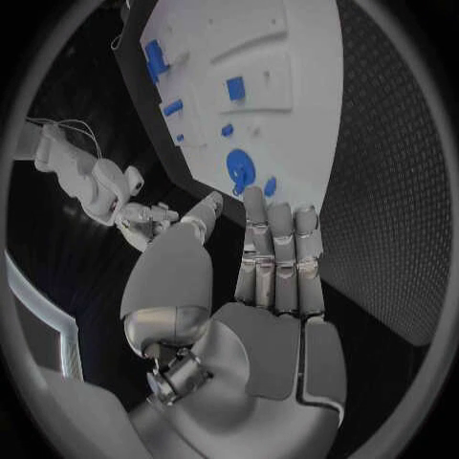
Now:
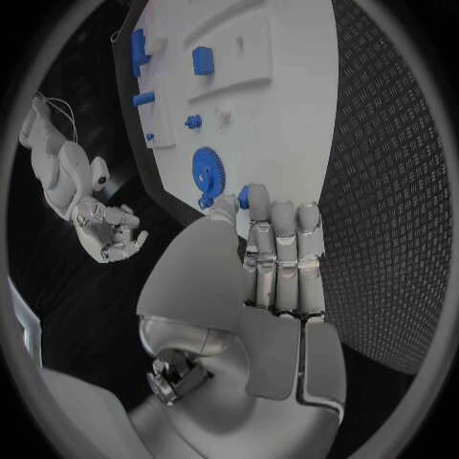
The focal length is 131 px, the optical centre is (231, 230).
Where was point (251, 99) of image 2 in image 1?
[276, 120]
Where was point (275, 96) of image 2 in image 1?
[295, 120]
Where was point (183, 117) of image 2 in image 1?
[214, 124]
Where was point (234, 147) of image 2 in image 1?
[263, 152]
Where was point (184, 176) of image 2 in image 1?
[216, 169]
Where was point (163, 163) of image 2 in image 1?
[193, 158]
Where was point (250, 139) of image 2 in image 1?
[276, 148]
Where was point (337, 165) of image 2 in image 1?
[339, 170]
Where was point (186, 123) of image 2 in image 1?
[222, 134]
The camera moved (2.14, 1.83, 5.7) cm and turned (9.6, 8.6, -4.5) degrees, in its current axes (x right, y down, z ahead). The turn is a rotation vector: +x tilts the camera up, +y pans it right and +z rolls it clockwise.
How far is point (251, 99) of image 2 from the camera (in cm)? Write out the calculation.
In image 1: (276, 120)
Lens distortion: too large to triangulate
Estimated depth ≈ 9.7 cm
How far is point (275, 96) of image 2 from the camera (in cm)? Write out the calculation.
In image 1: (295, 120)
Lens distortion: too large to triangulate
Estimated depth ≈ 8.3 cm
